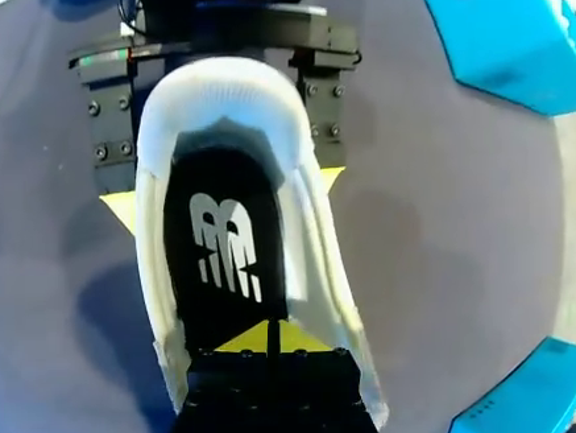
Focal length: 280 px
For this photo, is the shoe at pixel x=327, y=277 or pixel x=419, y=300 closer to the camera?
the shoe at pixel x=327, y=277
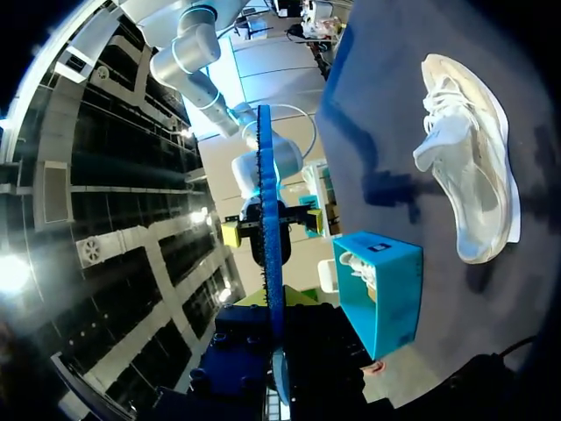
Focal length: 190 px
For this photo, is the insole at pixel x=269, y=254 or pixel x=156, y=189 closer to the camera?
the insole at pixel x=269, y=254
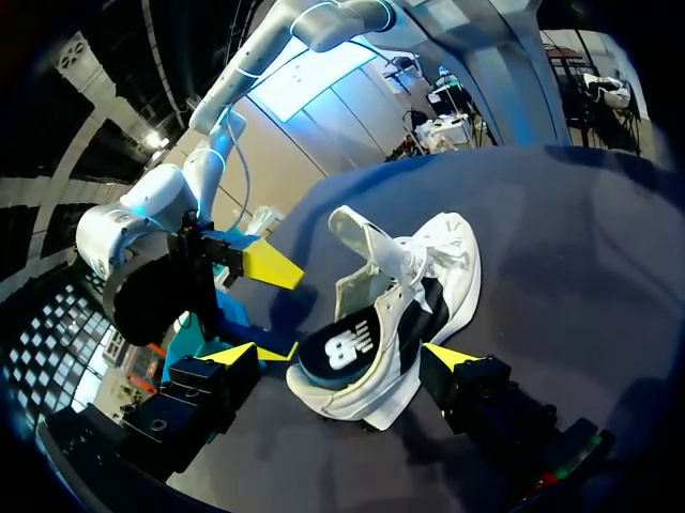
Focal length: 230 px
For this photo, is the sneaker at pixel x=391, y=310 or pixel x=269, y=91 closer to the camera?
the sneaker at pixel x=391, y=310
